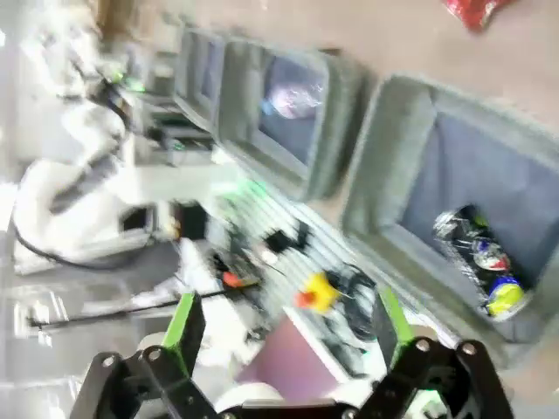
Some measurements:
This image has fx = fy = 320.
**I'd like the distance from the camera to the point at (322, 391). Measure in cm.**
Maybe 70.7 cm.

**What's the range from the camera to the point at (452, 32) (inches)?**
Approximately 11.8 in.

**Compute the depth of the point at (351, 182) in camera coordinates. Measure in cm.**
Close to 37.4 cm.

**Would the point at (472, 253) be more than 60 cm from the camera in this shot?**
Nope

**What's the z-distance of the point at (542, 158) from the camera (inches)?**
Close to 9.4 in.

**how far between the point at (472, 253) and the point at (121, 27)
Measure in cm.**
That's roughly 279.4 cm.

